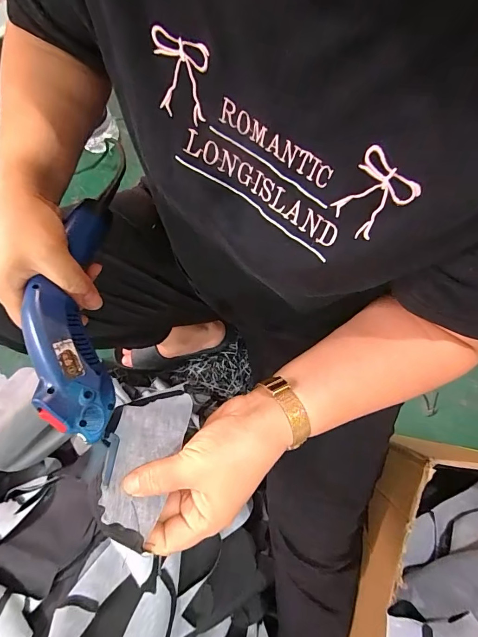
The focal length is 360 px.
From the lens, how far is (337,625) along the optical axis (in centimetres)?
52.8

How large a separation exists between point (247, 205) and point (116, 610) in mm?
589

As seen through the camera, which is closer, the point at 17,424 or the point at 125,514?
the point at 125,514

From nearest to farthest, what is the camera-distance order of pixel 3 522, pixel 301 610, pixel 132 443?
pixel 132 443 < pixel 301 610 < pixel 3 522

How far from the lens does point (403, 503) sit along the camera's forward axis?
17.60 inches

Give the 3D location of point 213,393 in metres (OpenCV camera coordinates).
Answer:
(-0.053, 0.153, 0.735)

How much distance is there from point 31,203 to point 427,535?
668 millimetres

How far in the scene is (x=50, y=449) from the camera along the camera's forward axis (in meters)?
0.729

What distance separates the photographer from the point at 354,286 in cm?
25.2

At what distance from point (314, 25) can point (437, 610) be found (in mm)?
655

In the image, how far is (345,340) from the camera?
29.9cm

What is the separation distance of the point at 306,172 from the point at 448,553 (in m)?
0.588

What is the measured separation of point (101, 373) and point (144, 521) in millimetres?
108

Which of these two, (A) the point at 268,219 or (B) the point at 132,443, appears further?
(B) the point at 132,443

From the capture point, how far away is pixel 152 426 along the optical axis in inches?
11.57

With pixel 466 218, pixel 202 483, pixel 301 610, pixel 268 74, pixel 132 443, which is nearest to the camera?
pixel 466 218

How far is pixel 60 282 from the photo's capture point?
0.285 meters

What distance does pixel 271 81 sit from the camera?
0.664 feet

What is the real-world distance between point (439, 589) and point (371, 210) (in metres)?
0.559

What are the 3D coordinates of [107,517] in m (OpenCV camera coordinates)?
(-0.090, 0.135, 0.245)

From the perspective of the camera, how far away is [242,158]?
241mm

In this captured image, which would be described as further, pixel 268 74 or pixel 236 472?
pixel 236 472

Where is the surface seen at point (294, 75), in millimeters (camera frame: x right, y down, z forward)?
(30, -131, 193)
